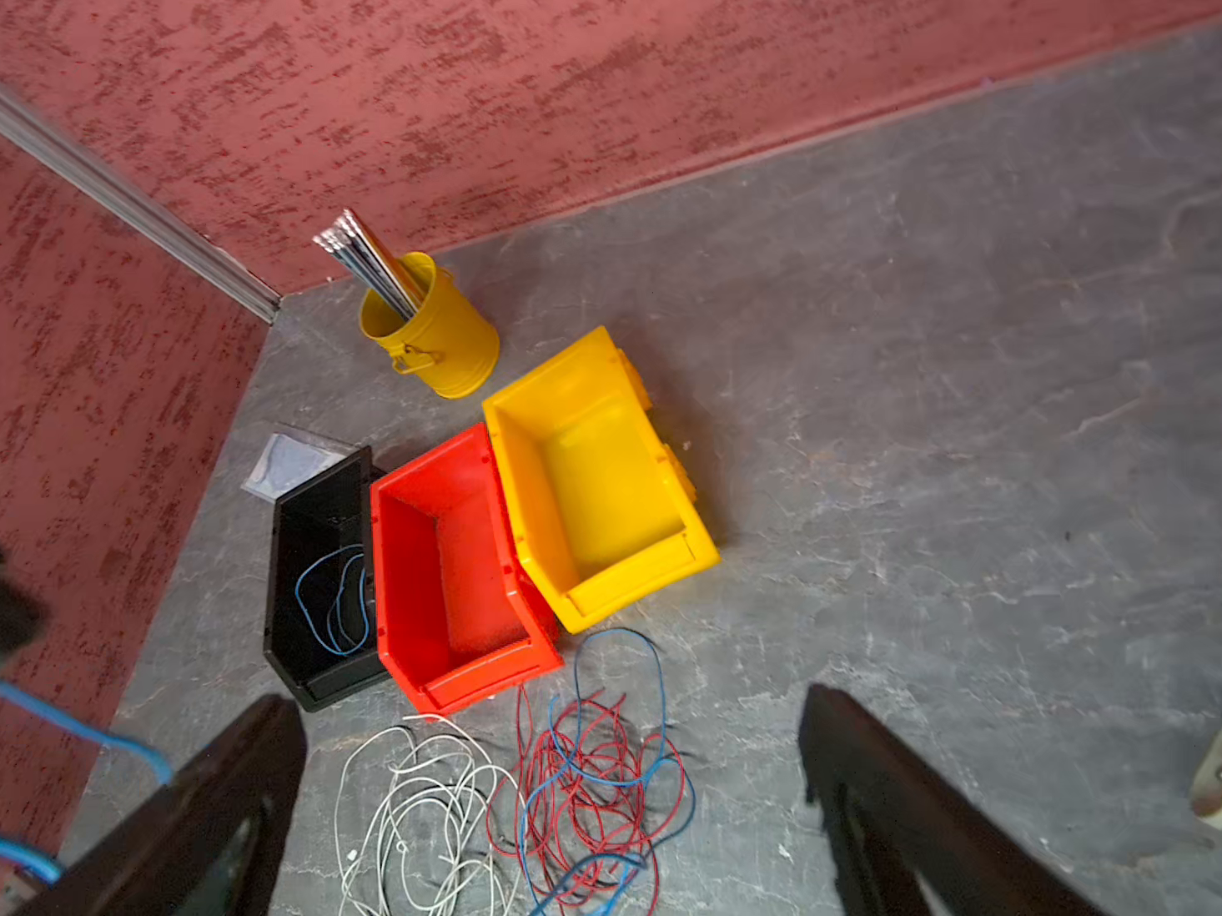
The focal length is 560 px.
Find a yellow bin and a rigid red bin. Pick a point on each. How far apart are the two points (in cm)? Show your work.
Yellow bin: pixel (611, 536), depth ≈ 45.0 cm
Rigid red bin: pixel (466, 627), depth ≈ 47.6 cm
Gap across the image ≈ 14.3 cm
Depth gap = 47.6 − 45.0 = 2.6 cm
Total distance = √(gap across the image² + depth gap²) = √(14.3² + 2.6²) = 14.5 cm
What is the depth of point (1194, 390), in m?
0.32
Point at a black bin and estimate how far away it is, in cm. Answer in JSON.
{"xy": [322, 515], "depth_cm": 57.6}
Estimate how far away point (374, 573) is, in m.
0.45
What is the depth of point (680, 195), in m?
0.58
